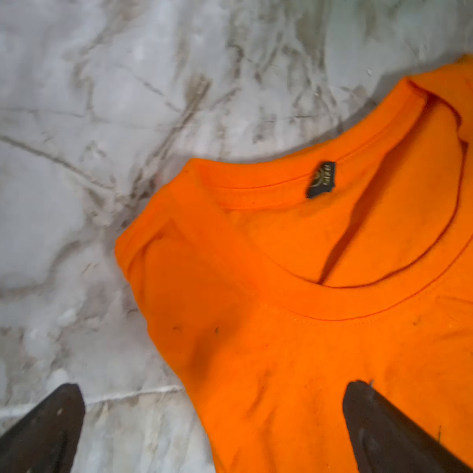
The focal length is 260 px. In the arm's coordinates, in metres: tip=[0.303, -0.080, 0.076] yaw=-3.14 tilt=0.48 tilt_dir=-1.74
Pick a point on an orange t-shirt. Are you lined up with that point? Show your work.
Orange t-shirt: at (405, 281)
Going straight down, the gripper lands at: (208, 340)
Offset right in the picture ≈ 0.116 m
Offset up in the picture ≈ 0.030 m
Picture right, in the arm's axes = (cos(yaw), sin(yaw)) = (cos(-3.14), sin(-3.14)) = (-1.000, -0.002)
Picture up, in the arm's axes = (-sin(yaw), cos(yaw)) = (0.002, -1.000)
Move = offset right * picture right + offset up * picture up = 0.116 * (-1.000, -0.002) + 0.030 * (0.002, -1.000) = (-0.116, -0.030) m
Target = tip + move = (0.303, -0.080) + (-0.116, -0.030) = (0.187, -0.110) m
Length of the move = sqrt((-0.116)^2 + (-0.030)^2) = 0.120 m
Lined up (within 0.02 m)? 0.120 >= 0.02, so no
